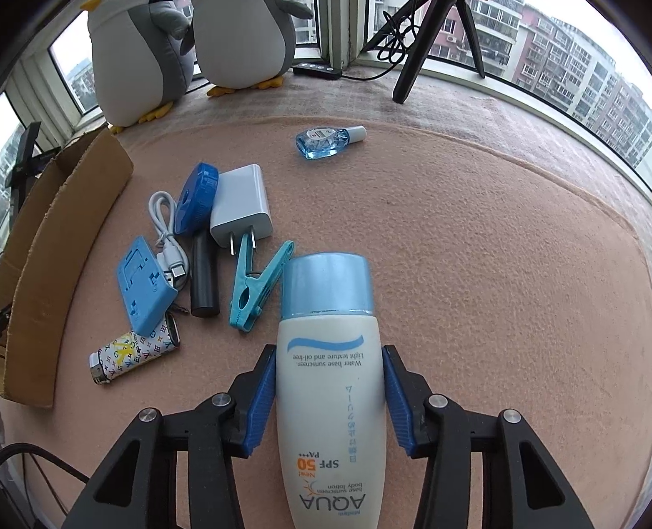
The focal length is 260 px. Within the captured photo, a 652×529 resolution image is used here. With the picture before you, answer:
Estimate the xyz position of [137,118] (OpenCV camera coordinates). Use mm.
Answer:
(-277, -225, 259)

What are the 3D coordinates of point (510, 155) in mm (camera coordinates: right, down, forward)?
(182, -113, 192)

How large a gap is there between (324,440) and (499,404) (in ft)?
0.33

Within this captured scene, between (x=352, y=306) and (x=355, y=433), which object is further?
(x=352, y=306)

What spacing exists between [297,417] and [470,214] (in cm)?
16.6

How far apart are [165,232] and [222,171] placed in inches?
2.78

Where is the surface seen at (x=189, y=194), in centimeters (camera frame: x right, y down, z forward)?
(-8.3, -4.4, 13.9)

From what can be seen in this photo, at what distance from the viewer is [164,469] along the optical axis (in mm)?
47

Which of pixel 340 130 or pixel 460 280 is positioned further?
pixel 340 130

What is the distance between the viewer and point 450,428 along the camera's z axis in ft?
0.19

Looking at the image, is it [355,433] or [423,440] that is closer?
[423,440]

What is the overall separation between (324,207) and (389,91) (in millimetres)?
202

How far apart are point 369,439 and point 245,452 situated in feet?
0.16

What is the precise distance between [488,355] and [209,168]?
199 mm

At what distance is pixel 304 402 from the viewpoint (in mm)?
87

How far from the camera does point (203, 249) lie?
137 millimetres

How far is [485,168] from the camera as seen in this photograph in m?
0.18

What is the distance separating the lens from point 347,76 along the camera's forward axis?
0.26 m

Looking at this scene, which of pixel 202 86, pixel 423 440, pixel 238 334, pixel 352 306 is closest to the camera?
pixel 423 440

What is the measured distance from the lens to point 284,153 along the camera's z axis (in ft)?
0.63

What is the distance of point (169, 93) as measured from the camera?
0.815 ft

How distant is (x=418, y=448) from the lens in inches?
2.27

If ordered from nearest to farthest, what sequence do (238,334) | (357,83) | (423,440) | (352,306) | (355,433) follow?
(423,440), (355,433), (352,306), (238,334), (357,83)
